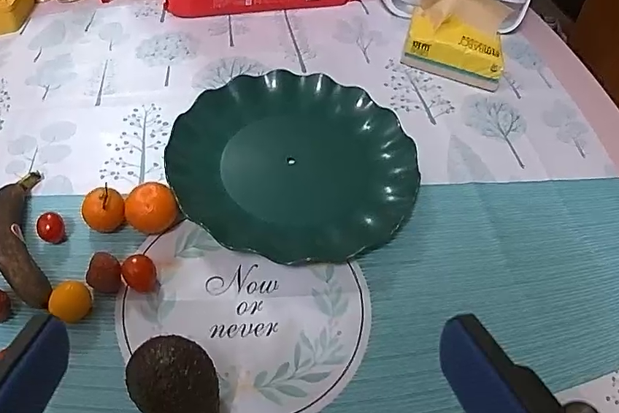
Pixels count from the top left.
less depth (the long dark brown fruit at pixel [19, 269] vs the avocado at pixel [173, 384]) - the avocado
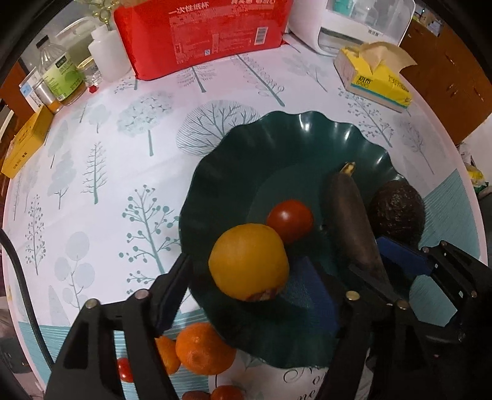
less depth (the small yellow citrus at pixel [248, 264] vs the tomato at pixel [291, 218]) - the small yellow citrus
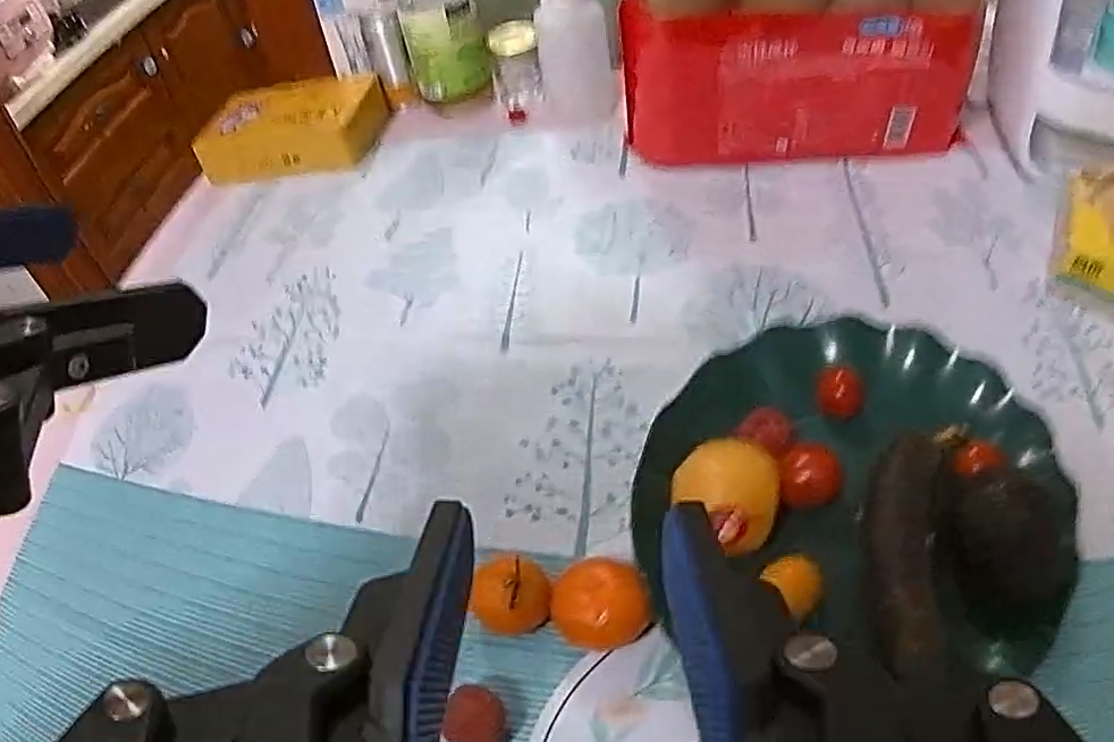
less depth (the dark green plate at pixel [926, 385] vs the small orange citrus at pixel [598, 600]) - the small orange citrus
